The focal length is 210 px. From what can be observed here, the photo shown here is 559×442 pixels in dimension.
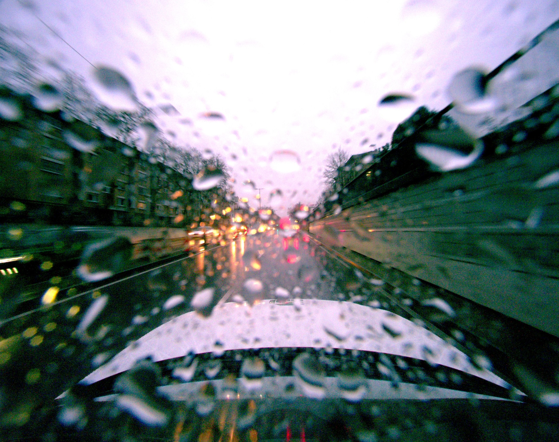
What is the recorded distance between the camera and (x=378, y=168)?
7.03 metres

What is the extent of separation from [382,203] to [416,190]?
65.0 inches

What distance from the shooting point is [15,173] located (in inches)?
893

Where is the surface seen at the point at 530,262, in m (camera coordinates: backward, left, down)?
(-2.51, -2.96, 0.50)

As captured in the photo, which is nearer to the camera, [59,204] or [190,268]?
[190,268]

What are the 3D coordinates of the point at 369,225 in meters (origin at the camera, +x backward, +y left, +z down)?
(-7.39, -3.05, 0.20)

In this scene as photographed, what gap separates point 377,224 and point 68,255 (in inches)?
395

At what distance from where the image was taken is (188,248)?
1030cm

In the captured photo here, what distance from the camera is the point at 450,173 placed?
3.65 meters

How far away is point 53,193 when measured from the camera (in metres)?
25.1

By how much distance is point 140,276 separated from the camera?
8081 mm

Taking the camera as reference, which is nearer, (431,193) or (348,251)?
(431,193)

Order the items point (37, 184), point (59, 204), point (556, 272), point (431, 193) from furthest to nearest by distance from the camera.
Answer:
1. point (59, 204)
2. point (37, 184)
3. point (431, 193)
4. point (556, 272)

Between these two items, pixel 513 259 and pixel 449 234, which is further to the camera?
pixel 449 234

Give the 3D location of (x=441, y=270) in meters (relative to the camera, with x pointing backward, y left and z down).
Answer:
(-3.90, -2.95, 0.93)

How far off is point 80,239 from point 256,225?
1075 inches

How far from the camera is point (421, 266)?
4.51 meters

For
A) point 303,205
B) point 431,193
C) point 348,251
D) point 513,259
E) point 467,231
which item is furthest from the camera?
point 303,205

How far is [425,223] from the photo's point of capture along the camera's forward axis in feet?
14.5

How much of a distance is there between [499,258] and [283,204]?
70444 millimetres

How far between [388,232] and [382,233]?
42cm

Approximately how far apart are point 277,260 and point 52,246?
7.22m

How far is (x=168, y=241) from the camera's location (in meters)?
8.86
